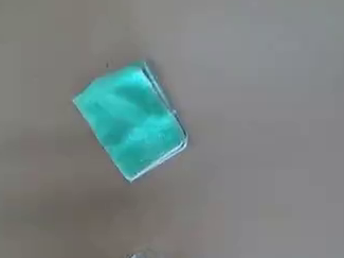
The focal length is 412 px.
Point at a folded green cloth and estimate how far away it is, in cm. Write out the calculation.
Location: (132, 121)
Edges: (104, 74), (160, 164)
Size in the image = √((160 − 104)² + (164 − 74)²) = 106 px
True size ≈ 15.0 cm
Depth = focal length × true size / size in the image = 412 × 15.0 / 106 = 58.3 cm
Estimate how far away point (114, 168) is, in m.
0.614
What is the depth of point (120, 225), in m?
0.628
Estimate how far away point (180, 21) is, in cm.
57.5
